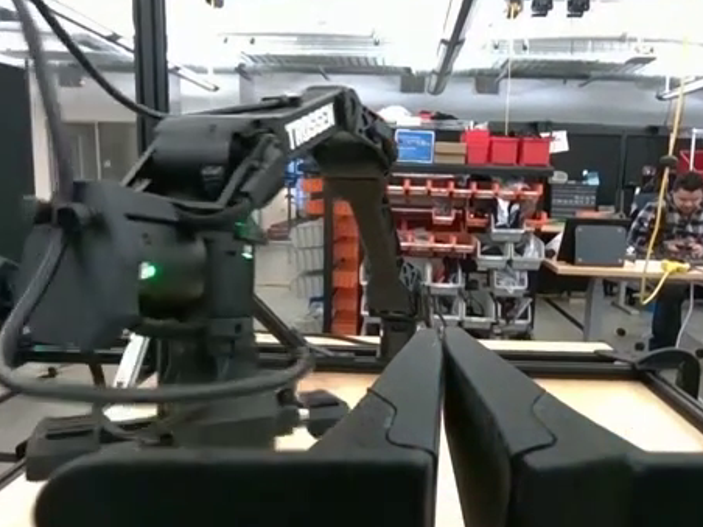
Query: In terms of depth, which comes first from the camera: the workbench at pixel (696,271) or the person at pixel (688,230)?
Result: the workbench
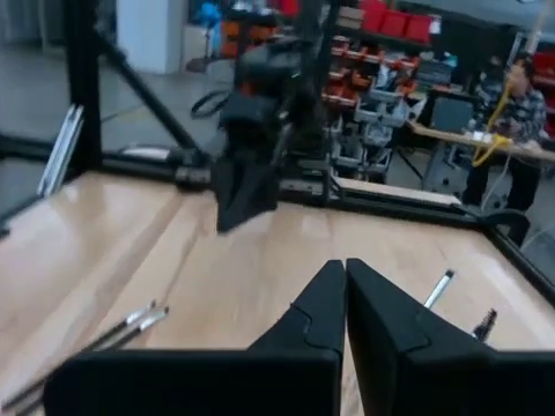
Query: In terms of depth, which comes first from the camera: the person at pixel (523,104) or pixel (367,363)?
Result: pixel (367,363)
